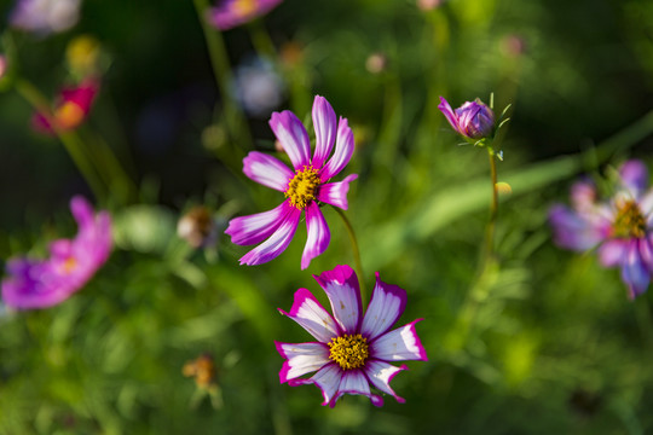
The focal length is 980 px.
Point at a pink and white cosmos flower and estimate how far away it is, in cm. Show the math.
Pixel: (296, 185)
Edge pixels: (259, 264), (331, 108)
Size in the image = √((331 - 259)² + (264 - 108)²) = 172 px
Actual size ≈ 6.4 cm
Depth = focal length · actual size / size in the image = 980 · 6.4 / 172 = 36.5 cm
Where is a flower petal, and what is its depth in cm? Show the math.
Pixel: (323, 129)
Edge pixels: (321, 167), (323, 97)
Size in the image = √((323 - 321)² + (167 - 97)²) = 70 px
Actual size ≈ 2.5 cm
Depth = focal length · actual size / size in the image = 980 · 2.5 / 70 = 35.0 cm
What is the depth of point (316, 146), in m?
0.366
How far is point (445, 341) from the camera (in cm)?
48.5
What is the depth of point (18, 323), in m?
0.541
